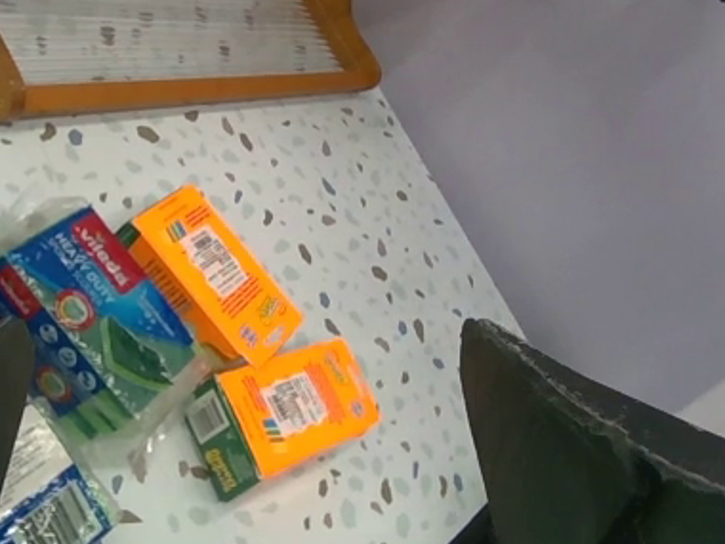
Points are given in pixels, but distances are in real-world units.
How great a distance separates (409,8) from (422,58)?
6.5cm

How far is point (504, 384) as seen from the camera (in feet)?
0.412

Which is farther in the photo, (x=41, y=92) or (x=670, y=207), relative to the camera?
(x=670, y=207)

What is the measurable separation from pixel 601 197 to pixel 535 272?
0.386 feet

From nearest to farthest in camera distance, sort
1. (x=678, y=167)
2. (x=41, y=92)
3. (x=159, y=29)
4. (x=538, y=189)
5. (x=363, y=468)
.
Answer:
(x=41, y=92) < (x=363, y=468) < (x=159, y=29) < (x=678, y=167) < (x=538, y=189)

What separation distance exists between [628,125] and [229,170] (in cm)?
43.9

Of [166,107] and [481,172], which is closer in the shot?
[166,107]

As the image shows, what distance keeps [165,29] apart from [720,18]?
1.775 feet

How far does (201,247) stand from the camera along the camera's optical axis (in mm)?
509

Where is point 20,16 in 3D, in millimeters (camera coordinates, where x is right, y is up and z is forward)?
(-268, 200, 543)

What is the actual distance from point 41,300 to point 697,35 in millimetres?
680

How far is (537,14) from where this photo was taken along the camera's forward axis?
32.93 inches

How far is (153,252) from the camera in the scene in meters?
0.482

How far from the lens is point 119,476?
443 millimetres

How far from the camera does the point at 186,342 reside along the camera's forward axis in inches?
17.55

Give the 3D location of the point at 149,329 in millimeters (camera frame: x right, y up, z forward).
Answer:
(-125, -33, 429)

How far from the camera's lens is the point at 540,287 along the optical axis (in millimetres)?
906

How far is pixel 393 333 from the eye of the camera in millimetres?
710

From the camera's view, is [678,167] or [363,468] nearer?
[363,468]

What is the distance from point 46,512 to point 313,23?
0.683 m

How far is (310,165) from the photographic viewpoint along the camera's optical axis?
0.738 metres

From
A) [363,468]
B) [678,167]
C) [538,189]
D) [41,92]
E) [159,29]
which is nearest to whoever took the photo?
[41,92]

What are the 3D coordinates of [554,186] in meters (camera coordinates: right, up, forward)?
(0.217, 0.100, 0.871)
